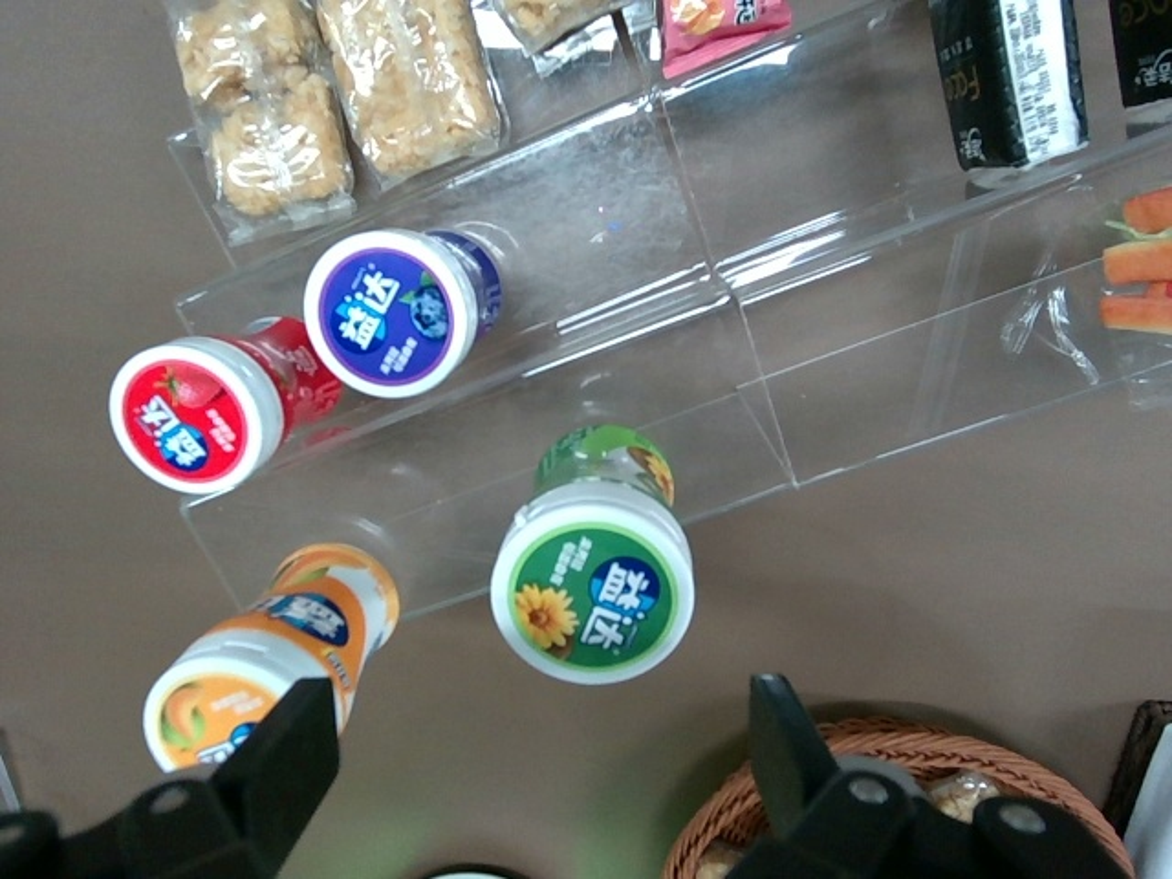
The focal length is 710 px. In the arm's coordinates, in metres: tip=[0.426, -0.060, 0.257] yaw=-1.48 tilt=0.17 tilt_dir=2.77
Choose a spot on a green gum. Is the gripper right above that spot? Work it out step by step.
Green gum: pixel (596, 570)
Spot straight below the gripper: (568, 602)
Error right in the picture: about 0.008 m
Error up in the picture: about 0.009 m
Picture right, in the arm's axes = (cos(yaw), sin(yaw)) = (cos(-1.48), sin(-1.48)) = (0.091, -0.996)
Picture up, in the arm's axes = (-sin(yaw), cos(yaw)) = (0.996, 0.091)
Move = error right * picture right + error up * picture up = 0.008 * (0.091, -0.996) + 0.009 * (0.996, 0.091) = (0.010, -0.007) m
New position = tip + move = (0.426, -0.060) + (0.010, -0.007) = (0.436, -0.067) m
Distance to move = sqrt(0.010^2 + (-0.007)^2) = 0.012 m
Lined up (within 0.02 m)? 0.012 < 0.02, so yes
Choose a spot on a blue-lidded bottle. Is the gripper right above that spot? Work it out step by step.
Blue-lidded bottle: pixel (396, 308)
Spot straight below the gripper: (568, 602)
Error right in the picture: about -0.061 m
Error up in the picture: about 0.074 m
Picture right, in the arm's axes = (cos(yaw), sin(yaw)) = (cos(-1.48), sin(-1.48)) = (0.091, -0.996)
Picture up, in the arm's axes = (-sin(yaw), cos(yaw)) = (0.996, 0.091)
Move = error right * picture right + error up * picture up = -0.061 * (0.091, -0.996) + 0.074 * (0.996, 0.091) = (0.068, 0.067) m
New position = tip + move = (0.426, -0.060) + (0.068, 0.067) = (0.494, 0.007) m
Distance to move = sqrt(0.068^2 + 0.067^2) = 0.095 m
Lined up (within 0.02 m)? 0.095 >= 0.02, so no
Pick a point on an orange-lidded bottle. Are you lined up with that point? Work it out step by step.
Orange-lidded bottle: pixel (257, 680)
Spot straight below the gripper: (568, 602)
Error right in the picture: about -0.091 m
Error up in the picture: about -0.027 m
Picture right, in the arm's axes = (cos(yaw), sin(yaw)) = (cos(-1.48), sin(-1.48)) = (0.091, -0.996)
Picture up, in the arm's axes = (-sin(yaw), cos(yaw)) = (0.996, 0.091)
Move = error right * picture right + error up * picture up = -0.091 * (0.091, -0.996) + (-0.027) * (0.996, 0.091) = (-0.035, 0.088) m
New position = tip + move = (0.426, -0.060) + (-0.035, 0.088) = (0.391, 0.028) m
Distance to move = sqrt((-0.035)^2 + 0.088^2) = 0.095 m
Lined up (within 0.02 m)? 0.095 >= 0.02, so no
